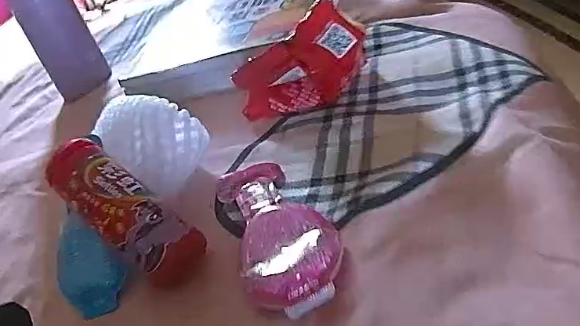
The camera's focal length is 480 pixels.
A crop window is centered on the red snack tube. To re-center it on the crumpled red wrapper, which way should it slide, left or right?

Right.

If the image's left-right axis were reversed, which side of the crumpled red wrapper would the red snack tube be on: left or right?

Right.

